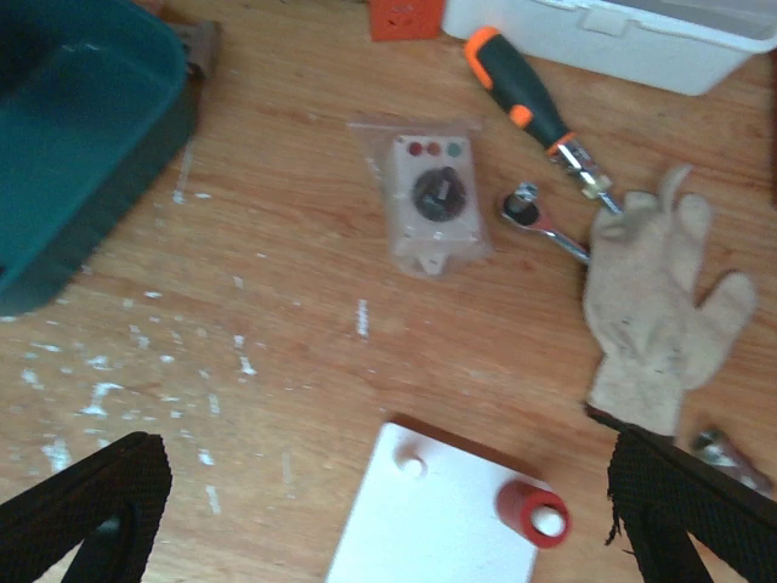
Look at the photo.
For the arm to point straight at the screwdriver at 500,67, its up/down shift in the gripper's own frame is 0.06 m up.
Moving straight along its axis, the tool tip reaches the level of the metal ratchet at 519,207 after 0.28 m.
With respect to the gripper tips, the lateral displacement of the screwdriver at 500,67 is 0.09 m to the right.
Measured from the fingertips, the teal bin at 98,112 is 0.40 m away.
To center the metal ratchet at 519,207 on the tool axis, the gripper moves 0.10 m to the right and 0.03 m down.
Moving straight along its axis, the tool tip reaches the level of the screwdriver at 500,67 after 0.35 m.
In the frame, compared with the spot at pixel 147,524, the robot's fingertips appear higher.
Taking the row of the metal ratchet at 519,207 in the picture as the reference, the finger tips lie below it.
